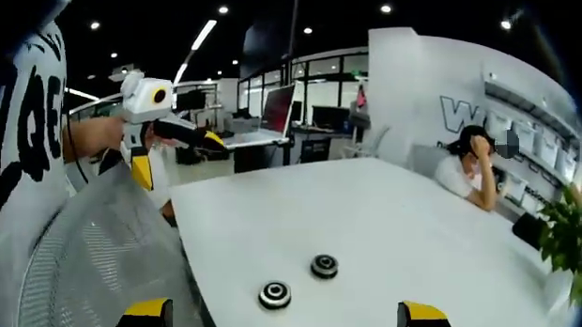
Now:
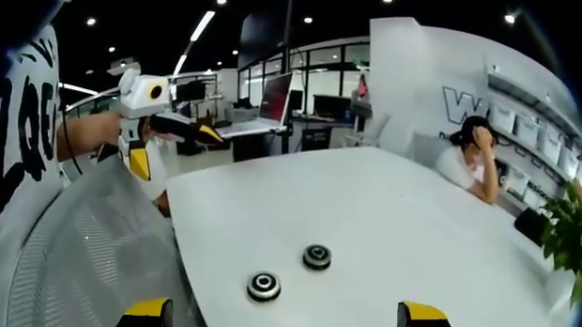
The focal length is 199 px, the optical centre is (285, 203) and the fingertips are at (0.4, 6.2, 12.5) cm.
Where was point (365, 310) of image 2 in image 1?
[371, 318]
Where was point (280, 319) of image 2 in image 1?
out of view
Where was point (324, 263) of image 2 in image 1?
[331, 272]
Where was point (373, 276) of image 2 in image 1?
[377, 285]
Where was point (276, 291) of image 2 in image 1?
[286, 299]
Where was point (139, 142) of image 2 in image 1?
[141, 148]
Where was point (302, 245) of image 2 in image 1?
[310, 255]
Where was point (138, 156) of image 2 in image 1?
[140, 164]
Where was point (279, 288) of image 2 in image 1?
[289, 296]
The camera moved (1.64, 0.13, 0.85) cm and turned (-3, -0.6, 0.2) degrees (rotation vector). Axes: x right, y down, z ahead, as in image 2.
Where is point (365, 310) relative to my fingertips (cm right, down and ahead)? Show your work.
Same point in image 1: (371, 318)
Lens distortion: too large to triangulate
Depth by eye ≈ 22.0 cm
Right of the camera ≈ 10.5 cm
Down from the camera ≈ 14.1 cm
Offset = (right, down, depth) - fingertips = (10.5, 14.1, 22.0) - (0.4, 6.2, 12.5) = (10.1, 7.9, 9.5) cm
If I closed now, would that point be between the fingertips? no
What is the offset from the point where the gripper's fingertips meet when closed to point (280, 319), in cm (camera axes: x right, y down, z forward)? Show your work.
Same point in image 1: out of view, so can't triangulate
Depth by eye ≈ 21.0 cm
Right of the camera ≈ -0.7 cm
Down from the camera ≈ 13.9 cm
Offset = (right, down, depth) - fingertips = (-0.7, 13.9, 21.0) - (0.4, 6.2, 12.5) = (-1.1, 7.7, 8.5) cm
If I closed now, would that point be between the fingertips? no
